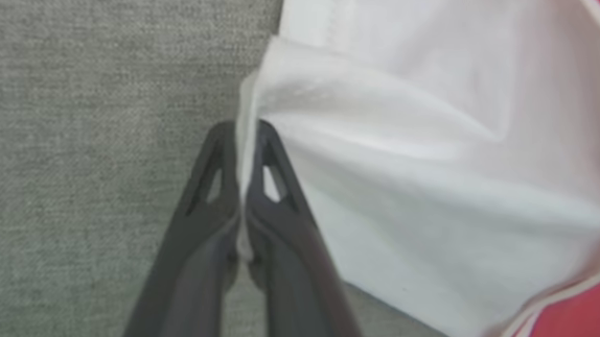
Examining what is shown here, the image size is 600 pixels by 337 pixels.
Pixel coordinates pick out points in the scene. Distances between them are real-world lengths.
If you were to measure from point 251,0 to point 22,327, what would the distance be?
9.4 cm

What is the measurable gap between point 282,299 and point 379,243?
0.261ft

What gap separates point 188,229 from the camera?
7.8 cm

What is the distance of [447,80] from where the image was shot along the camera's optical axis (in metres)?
0.140

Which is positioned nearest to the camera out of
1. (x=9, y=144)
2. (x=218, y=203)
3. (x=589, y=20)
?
(x=218, y=203)

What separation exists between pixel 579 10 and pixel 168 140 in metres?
0.111

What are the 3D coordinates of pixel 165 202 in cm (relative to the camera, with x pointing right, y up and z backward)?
(-3.3, -0.8, -12.2)

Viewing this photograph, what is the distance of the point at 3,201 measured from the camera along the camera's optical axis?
10.6 cm

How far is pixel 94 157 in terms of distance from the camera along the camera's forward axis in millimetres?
112

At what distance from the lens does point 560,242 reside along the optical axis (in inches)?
6.07

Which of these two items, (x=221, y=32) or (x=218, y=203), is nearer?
(x=218, y=203)

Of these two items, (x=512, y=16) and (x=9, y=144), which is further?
(x=512, y=16)

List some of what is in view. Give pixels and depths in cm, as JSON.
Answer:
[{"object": "cuff", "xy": [393, 109], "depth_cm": 13.0}]

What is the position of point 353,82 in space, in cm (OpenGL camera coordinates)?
(1.3, 2.1, -12.3)

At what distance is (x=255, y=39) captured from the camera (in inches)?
4.80

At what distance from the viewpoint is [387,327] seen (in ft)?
0.534

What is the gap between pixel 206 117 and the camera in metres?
0.121

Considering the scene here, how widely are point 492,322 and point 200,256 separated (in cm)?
12.7
